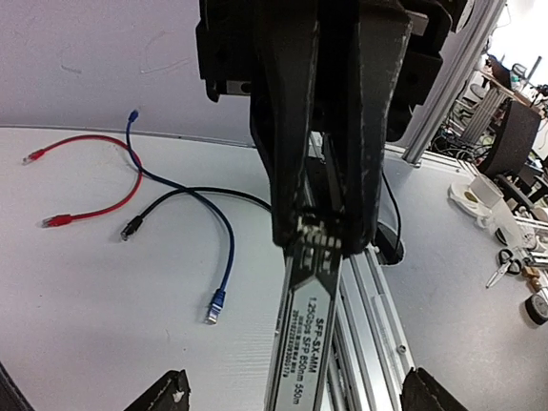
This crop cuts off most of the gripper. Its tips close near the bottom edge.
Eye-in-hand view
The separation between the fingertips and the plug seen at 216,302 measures 28.5 centimeters.
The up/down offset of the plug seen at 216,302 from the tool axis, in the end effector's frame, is 14.9 centimeters down.
